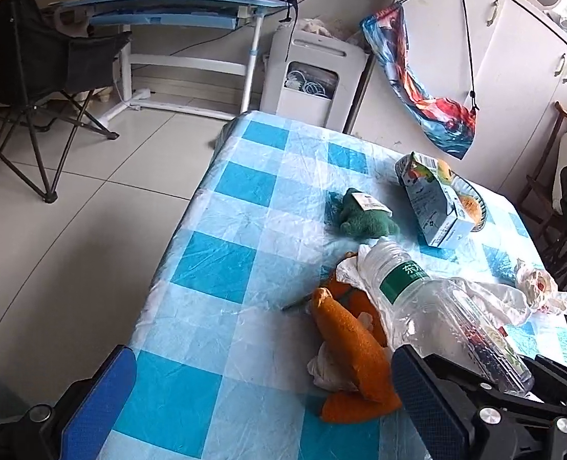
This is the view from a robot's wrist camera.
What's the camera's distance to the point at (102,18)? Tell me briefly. 31.8 in, roughly.
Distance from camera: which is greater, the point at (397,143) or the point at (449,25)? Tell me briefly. The point at (397,143), I'd say.
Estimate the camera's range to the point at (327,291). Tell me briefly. Approximately 8.3 in.
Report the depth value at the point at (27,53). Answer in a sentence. I'd say 19.4 in.
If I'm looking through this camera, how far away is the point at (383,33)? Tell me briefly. Somewhere near 35.8 in.
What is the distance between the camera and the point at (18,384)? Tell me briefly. Depth: 16.7 in.
